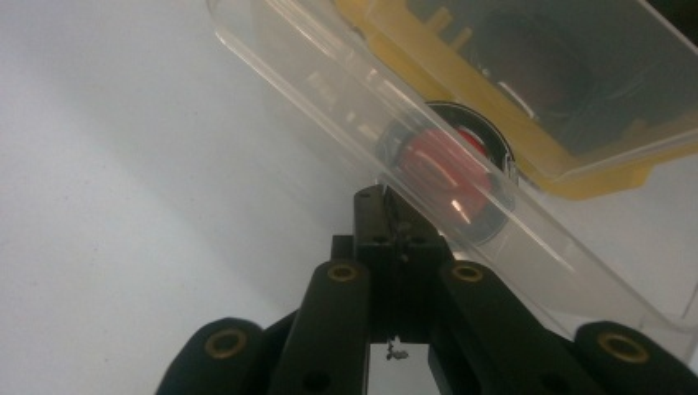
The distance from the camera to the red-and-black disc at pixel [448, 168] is 0.109 m.
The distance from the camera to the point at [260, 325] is 0.154 m.
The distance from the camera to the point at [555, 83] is 0.144 m.
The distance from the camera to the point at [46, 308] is 0.140 m.
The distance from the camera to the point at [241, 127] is 0.169 m.
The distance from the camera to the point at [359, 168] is 0.176 m.
